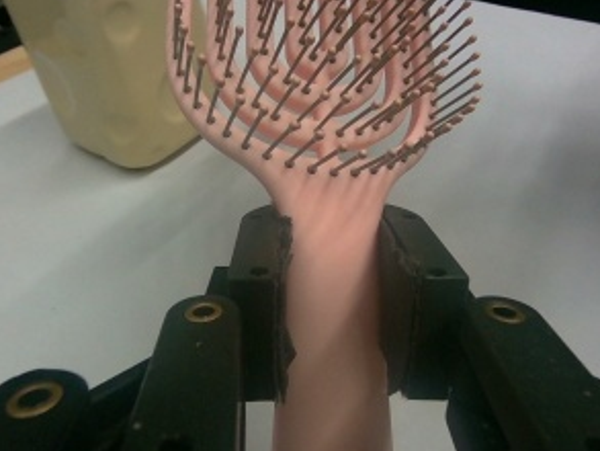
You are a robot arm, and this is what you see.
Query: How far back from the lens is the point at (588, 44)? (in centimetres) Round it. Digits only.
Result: 40
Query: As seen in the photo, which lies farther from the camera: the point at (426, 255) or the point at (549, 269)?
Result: point at (549, 269)
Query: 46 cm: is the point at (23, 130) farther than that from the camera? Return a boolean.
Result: False
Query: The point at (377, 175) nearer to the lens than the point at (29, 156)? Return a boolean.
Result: True
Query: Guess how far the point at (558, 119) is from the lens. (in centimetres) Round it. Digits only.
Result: 31
